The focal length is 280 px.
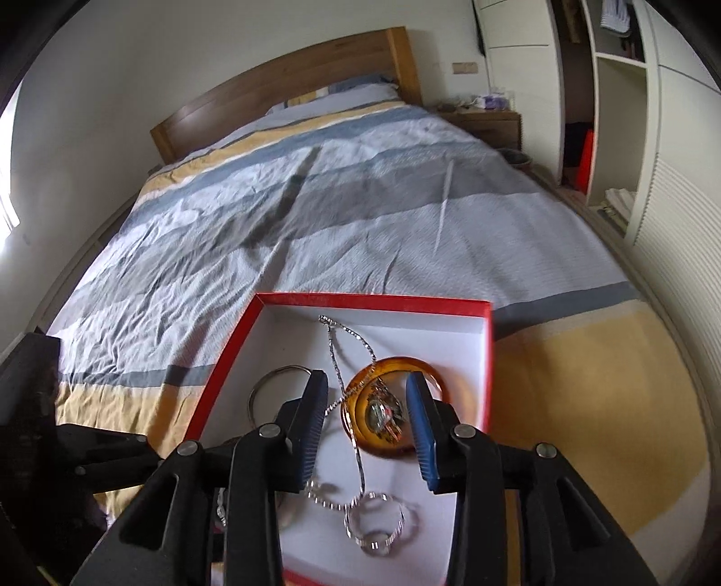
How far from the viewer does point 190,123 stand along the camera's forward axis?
130.6 centimetres

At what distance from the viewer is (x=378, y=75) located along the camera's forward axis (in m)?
1.20

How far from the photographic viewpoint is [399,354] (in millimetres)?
213

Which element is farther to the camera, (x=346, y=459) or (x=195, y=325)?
(x=195, y=325)

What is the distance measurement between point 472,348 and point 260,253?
0.29 m

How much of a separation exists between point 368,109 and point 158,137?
1596 millimetres

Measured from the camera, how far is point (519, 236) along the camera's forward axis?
0.834ft

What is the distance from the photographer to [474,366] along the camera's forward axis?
189mm

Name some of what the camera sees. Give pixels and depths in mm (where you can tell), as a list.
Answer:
- wooden headboard (289, 95): 1282 mm
- striped bedspread (338, 217): 367 mm
- amber bangle (390, 449)

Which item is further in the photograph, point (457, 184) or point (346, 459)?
point (457, 184)

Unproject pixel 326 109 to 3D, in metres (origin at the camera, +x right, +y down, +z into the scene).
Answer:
(-0.207, -1.011, 1.152)

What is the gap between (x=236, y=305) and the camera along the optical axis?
294 mm

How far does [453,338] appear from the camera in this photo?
0.21m

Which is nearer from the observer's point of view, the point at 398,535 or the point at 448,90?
the point at 398,535

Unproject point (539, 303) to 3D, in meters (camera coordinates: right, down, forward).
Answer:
(0.139, -0.003, 0.194)

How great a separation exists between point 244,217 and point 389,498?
49.8 centimetres

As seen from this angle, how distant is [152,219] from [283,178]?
2.408 feet

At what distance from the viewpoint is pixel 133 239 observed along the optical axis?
769 millimetres
